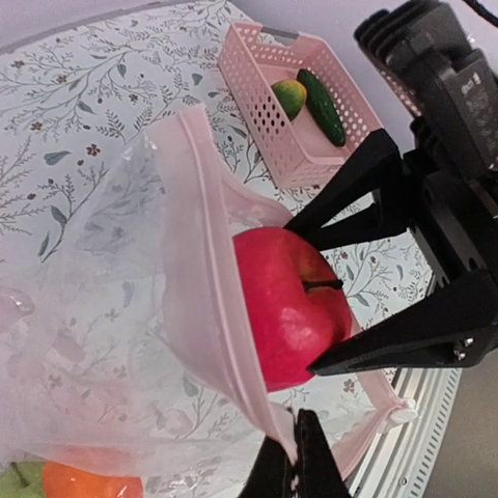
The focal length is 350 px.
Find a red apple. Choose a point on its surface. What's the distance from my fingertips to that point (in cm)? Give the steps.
Where the fingertips would meet: at (294, 423), depth ≈ 9.4 cm
Red apple: at (300, 315), depth ≈ 13.1 cm
Forward = object depth - fingertip depth = 13.1 - 9.4 = 3.7 cm
Right of the fingertips ≈ 0.2 cm
Down from the fingertips ≈ -2.5 cm
Straight-line distance = √(forward² + right² + down²) = √(3.7² + 0.2² + (-2.5)²) = 4.5 cm
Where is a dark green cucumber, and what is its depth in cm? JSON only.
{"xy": [321, 106], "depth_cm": 57.6}
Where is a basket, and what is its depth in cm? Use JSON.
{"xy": [300, 156], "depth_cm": 42.3}
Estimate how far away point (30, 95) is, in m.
0.331
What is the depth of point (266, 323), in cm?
12.8
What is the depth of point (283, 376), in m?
0.134
